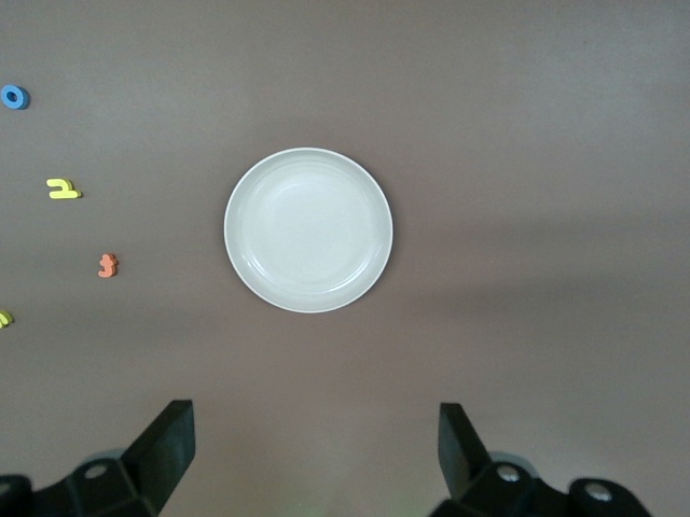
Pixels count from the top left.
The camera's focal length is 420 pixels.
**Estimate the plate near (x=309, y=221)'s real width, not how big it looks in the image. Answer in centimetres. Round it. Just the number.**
20

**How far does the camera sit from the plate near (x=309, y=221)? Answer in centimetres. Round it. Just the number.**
51

